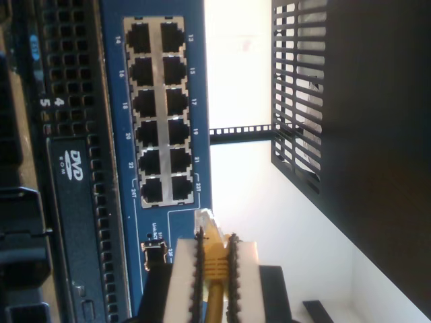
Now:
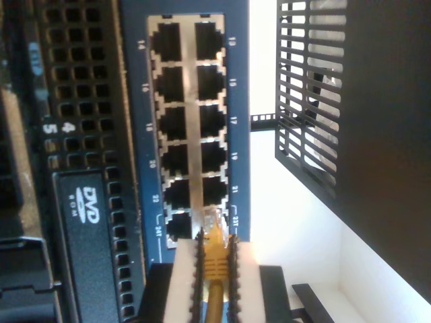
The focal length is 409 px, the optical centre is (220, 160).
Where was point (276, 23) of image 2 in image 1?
[271, 36]
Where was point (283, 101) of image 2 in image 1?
[279, 109]
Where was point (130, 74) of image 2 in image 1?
[109, 62]
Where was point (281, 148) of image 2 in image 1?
[277, 153]
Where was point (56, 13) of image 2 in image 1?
[52, 14]
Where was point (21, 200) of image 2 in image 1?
[21, 158]
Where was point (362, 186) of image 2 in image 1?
[341, 182]
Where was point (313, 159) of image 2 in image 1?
[303, 162]
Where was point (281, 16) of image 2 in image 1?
[276, 30]
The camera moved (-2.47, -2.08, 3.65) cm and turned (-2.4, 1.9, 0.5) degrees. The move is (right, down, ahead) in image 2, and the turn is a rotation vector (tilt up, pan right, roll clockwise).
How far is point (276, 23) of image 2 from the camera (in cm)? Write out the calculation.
In image 1: (271, 36)
Lens distortion: small
Without the rotation = (271, 36) rotated by (2.4, -1.9, -0.5) degrees = (257, 17)
Parallax in x = 257 − 276 = -19 px
Pixels from centre = 257 − 220 = 37 px
Depth = (focal length × move right − pixels from centre × move ahead) / parallax = (409 × (-2.47) − 37 × 3.65) / (-19) = (-1010.23 − 135.05) / (-19) = -1145.28 / (-19) = 60.3 cm
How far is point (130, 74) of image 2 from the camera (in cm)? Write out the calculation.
In image 1: (109, 62)
Lens distortion: small
Without the rotation = (109, 62) rotated by (2.4, -1.9, -0.5) degrees = (92, 44)
Parallax in x = 92 − 130 = -38 px
Pixels from centre = 92 − 220 = -128 px
Depth = (focal length × move right − pixels from centre × move ahead) / parallax = (409 × (-2.47) − (-128) × 3.65) / (-38) = (-1010.23 − (-467.2)) / (-38) = -543.03 / (-38) = 14.3 cm
